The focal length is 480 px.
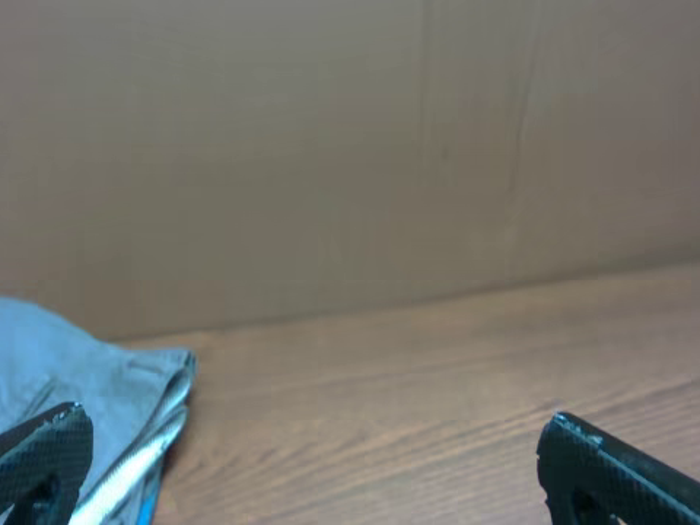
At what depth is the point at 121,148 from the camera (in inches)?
20.61

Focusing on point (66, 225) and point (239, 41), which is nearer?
point (239, 41)

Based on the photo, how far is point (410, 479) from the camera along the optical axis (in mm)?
379

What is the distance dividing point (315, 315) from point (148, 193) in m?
0.273

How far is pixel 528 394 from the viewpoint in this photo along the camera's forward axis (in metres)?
0.475

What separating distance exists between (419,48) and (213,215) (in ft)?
1.020

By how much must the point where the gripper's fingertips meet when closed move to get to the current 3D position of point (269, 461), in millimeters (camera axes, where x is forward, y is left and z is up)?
(306, 63, -137)

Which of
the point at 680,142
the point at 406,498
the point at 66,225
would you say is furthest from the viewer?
the point at 680,142

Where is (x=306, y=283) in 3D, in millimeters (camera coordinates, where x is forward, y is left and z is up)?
(640, 59, -29)

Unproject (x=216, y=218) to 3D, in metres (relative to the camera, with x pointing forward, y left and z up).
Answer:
(0.578, 0.166, 0.055)

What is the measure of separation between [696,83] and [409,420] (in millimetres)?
591

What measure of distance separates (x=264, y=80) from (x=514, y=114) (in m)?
0.312

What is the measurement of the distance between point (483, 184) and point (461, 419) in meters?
0.322

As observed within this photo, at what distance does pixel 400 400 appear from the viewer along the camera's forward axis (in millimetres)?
475

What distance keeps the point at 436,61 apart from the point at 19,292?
1.917ft

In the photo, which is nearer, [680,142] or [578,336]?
[578,336]

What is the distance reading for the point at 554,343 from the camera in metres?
0.562

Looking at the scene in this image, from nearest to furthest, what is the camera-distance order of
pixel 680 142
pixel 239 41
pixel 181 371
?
pixel 181 371 → pixel 239 41 → pixel 680 142

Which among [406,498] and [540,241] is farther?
[540,241]

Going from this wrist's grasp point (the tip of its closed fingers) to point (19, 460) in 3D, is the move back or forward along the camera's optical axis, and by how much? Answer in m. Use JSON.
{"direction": "back", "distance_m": 0.025}

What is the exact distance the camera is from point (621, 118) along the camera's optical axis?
25.39 inches

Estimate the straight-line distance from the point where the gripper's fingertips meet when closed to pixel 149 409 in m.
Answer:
0.317

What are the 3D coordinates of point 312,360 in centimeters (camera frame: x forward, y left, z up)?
(55.1, 4.4, -11.5)

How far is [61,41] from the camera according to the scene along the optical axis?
0.469m

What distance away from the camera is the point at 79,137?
0.510 m

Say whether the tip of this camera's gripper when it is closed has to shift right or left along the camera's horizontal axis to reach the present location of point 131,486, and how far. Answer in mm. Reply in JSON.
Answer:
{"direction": "left", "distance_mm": 149}

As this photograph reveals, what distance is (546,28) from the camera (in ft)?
1.871
